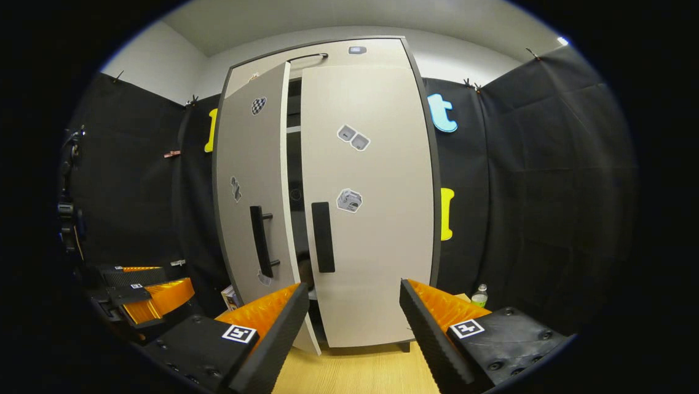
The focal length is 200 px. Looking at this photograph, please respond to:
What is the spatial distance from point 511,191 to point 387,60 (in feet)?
3.116

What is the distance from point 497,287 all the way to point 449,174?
0.836 meters

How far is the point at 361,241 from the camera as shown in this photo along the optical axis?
374mm

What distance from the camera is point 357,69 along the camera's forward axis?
0.365 metres

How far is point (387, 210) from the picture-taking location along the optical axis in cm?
37.3

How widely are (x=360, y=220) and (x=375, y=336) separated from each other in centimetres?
35.9

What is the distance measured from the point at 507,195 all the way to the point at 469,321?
3.663ft

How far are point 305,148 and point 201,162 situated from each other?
0.938m

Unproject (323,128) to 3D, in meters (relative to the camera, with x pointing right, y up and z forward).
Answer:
(-0.051, 0.154, 0.368)

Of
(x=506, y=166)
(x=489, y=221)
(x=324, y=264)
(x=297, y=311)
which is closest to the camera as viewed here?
(x=297, y=311)

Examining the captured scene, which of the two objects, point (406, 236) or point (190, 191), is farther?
point (190, 191)

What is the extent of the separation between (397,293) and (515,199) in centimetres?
89.0

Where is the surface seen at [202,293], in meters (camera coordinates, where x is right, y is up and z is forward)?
(-0.917, -0.684, 0.832)

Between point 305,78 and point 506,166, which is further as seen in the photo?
point 506,166

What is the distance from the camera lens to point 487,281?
2.969 feet

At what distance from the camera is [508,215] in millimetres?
814

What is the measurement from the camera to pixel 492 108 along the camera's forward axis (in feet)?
2.843

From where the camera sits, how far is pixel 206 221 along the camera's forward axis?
0.892 metres

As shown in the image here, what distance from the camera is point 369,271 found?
37.7 cm

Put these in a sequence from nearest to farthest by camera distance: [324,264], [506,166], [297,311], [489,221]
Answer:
1. [297,311]
2. [324,264]
3. [506,166]
4. [489,221]

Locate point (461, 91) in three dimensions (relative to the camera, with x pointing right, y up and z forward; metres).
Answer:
(0.747, 0.796, 0.980)

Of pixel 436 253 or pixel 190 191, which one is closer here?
pixel 436 253

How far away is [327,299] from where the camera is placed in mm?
378
